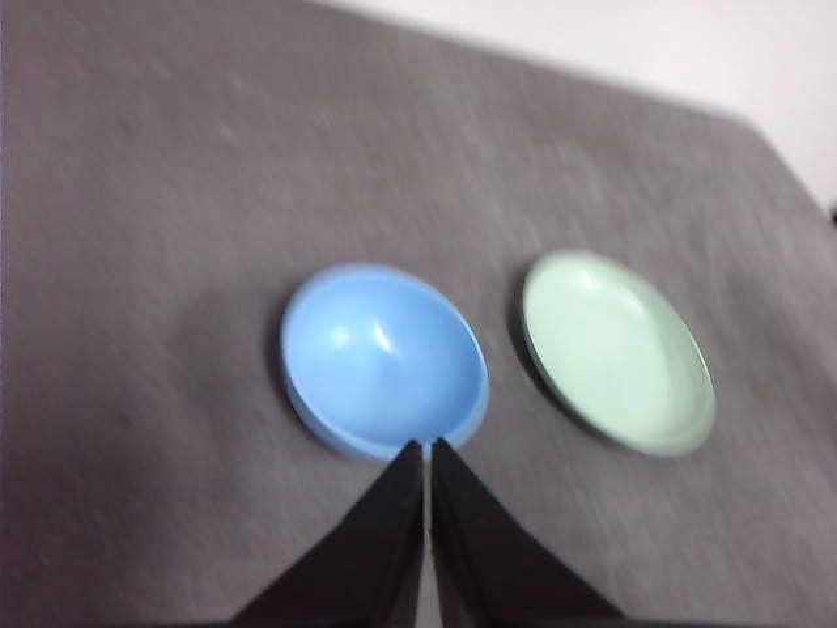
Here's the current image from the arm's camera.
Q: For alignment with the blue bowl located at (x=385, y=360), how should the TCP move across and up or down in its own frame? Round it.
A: 3 cm left / 11 cm down.
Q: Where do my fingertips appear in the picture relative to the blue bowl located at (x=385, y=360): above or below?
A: Below.
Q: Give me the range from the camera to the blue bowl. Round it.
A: 42 cm.
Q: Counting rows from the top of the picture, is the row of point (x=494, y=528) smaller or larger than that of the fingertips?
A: Larger.
